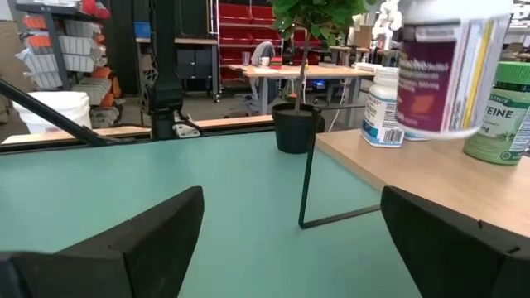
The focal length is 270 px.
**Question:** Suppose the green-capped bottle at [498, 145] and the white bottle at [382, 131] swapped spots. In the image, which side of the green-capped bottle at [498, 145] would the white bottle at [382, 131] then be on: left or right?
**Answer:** Right

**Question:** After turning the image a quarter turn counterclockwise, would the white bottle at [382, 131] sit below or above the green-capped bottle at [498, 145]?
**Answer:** Below

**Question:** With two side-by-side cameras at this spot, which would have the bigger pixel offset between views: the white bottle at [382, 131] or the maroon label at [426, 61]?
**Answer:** The maroon label

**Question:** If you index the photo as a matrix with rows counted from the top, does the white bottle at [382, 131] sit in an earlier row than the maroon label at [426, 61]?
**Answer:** No

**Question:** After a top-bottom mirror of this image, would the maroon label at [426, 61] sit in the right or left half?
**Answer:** Right

